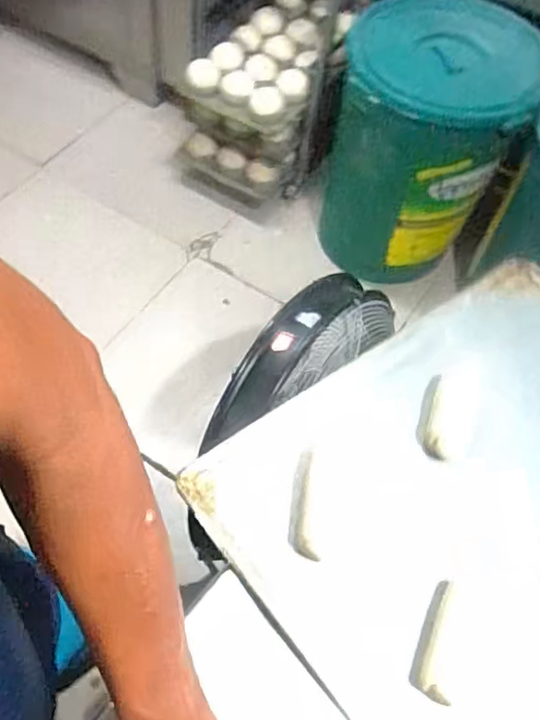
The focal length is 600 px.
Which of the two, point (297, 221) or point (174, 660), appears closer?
point (174, 660)

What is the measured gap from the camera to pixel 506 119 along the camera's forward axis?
1317 mm

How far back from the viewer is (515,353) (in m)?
0.615

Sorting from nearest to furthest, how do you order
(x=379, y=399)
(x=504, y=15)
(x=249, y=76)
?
(x=379, y=399), (x=504, y=15), (x=249, y=76)

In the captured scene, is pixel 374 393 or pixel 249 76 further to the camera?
pixel 249 76

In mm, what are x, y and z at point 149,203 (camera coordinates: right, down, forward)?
(-365, -445, 1809)

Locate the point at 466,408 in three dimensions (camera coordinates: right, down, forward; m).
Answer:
(0.177, 0.049, 0.577)

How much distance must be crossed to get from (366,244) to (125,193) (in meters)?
0.728

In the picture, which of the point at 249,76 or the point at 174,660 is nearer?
the point at 174,660

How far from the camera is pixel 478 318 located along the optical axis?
2.079ft

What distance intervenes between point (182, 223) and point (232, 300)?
319 mm

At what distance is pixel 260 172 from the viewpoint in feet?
5.678

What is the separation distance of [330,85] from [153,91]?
650mm

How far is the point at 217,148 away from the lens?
1742mm

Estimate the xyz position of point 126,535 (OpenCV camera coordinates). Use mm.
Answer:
(-73, 89, 287)

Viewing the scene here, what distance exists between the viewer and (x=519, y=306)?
646 millimetres

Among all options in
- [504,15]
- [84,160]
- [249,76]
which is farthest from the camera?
[84,160]

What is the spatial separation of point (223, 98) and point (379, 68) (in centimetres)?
43.1

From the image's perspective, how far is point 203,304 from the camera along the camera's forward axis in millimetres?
1658

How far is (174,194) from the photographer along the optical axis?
1.813 meters

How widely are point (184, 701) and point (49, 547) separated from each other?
0.122 m

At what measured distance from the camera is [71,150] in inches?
73.25

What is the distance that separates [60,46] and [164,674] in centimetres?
207.6
